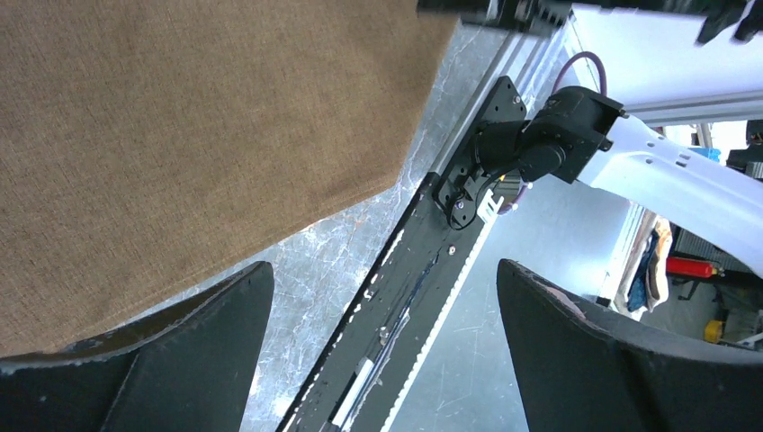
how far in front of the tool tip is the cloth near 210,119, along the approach 0.158m.
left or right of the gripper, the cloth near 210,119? Left.
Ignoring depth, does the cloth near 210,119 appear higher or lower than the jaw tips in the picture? Higher.
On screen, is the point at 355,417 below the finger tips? Yes.
